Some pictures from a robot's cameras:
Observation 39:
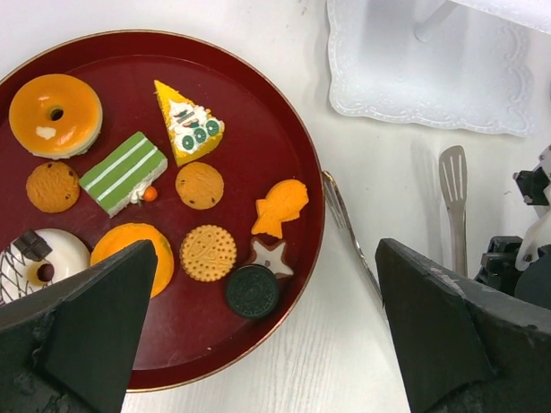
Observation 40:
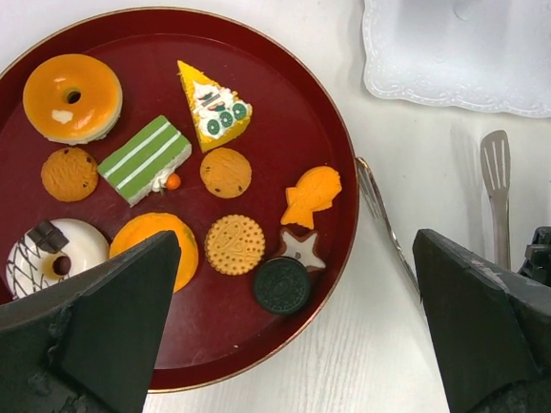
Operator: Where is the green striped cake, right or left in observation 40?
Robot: left
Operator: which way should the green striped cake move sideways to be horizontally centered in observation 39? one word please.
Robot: right
